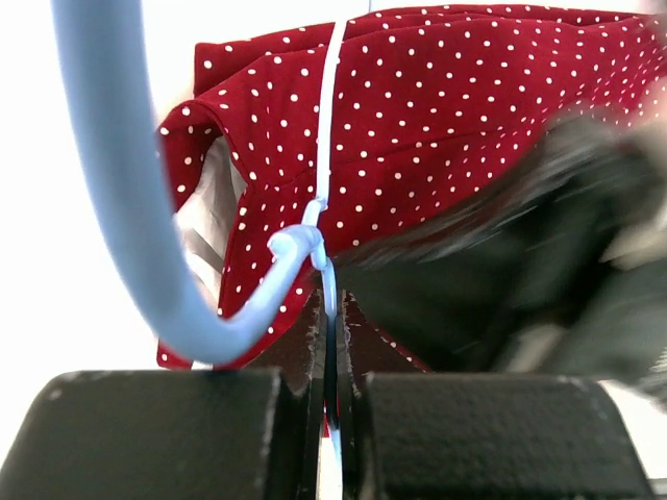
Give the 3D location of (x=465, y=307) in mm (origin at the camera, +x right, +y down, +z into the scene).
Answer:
(45, 18, 142)

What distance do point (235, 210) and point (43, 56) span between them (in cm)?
10.3

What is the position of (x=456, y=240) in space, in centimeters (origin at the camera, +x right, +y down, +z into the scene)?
(4.1, -0.5, 13.8)

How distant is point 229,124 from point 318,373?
14.7 centimetres

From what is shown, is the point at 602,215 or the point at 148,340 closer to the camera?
the point at 602,215

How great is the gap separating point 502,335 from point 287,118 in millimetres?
144

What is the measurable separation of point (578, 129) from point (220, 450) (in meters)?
0.135

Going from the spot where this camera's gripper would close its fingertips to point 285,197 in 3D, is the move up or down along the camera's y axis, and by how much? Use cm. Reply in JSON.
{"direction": "up", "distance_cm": 4.8}

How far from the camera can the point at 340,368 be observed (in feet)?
0.272

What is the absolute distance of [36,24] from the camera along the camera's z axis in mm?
173

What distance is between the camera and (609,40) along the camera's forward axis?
0.259 meters

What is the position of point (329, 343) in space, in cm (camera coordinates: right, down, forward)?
(-0.1, 2.1, 10.0)

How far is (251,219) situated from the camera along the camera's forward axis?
0.677 ft

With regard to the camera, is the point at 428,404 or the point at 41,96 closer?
the point at 428,404

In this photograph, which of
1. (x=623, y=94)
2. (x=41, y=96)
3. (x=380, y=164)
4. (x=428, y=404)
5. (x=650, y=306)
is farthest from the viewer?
(x=623, y=94)

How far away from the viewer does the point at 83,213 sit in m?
0.180

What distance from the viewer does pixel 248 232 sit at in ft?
0.678

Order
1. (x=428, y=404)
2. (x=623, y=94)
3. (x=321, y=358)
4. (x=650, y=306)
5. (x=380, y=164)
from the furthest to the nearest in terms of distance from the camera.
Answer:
1. (x=623, y=94)
2. (x=380, y=164)
3. (x=650, y=306)
4. (x=321, y=358)
5. (x=428, y=404)

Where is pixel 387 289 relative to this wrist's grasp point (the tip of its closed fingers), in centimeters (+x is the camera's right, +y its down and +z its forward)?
(2.1, -0.5, 0.8)

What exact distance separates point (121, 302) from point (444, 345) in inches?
5.60

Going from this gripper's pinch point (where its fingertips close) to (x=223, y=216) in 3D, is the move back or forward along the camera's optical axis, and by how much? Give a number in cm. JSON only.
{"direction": "forward", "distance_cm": 5.9}

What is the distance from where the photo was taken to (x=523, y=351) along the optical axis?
13.0cm

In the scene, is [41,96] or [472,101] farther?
[472,101]

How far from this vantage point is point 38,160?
174mm

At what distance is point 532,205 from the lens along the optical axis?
0.119 meters

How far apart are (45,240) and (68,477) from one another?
7.10 inches

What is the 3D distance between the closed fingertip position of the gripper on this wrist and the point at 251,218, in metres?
0.079
